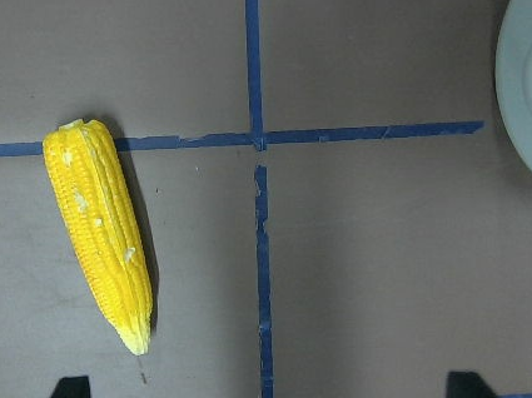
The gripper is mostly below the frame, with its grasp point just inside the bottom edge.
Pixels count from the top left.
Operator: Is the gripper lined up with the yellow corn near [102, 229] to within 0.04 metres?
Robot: no
